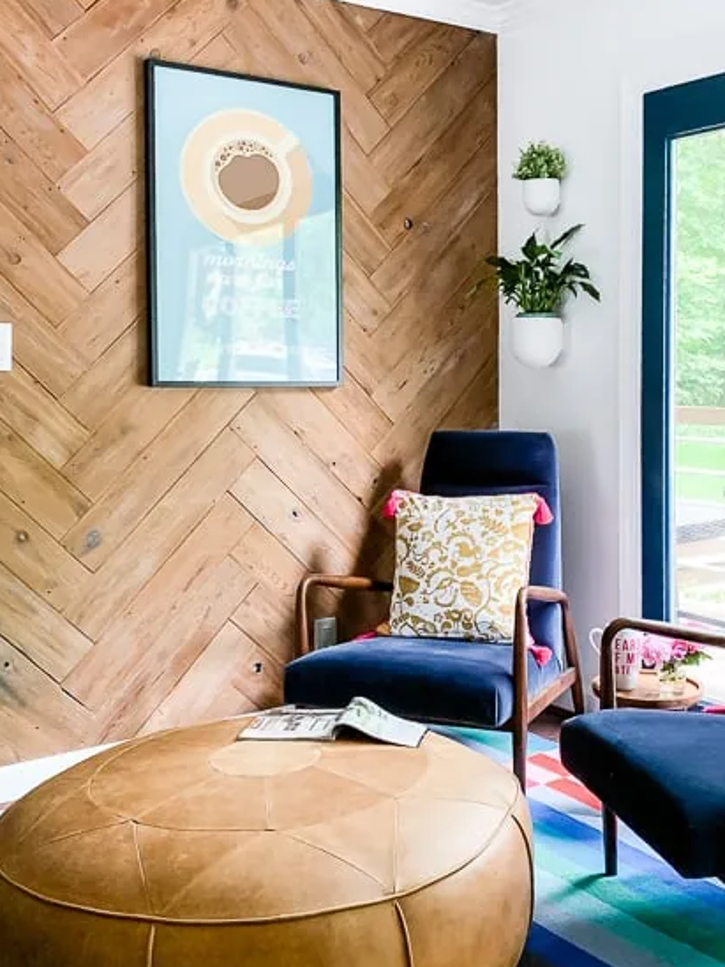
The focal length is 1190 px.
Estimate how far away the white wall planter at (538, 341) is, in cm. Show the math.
Endpoints: (537, 314), (537, 369)
True span ≈ 18.7 cm
Span in the image = 369 − 314 = 55 px
Depth = focal length × true span / span in the image = 1190 × 18.7 / 55 = 404.6 cm
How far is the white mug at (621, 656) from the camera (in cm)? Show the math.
Endpoints: (625, 629), (625, 691)
True span ≈ 17.2 cm
Span in the image = 691 − 629 = 62 px
Depth = focal length × true span / span in the image = 1190 × 17.2 / 62 = 330.1 cm
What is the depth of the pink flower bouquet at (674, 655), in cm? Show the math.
Endpoints: (641, 644), (708, 658)
True span ≈ 19.2 cm
Span in the image = √((708 − 641)² + (658 − 644)²) = 68 px
Depth = focal length × true span / span in the image = 1190 × 19.2 / 68 = 336.0 cm
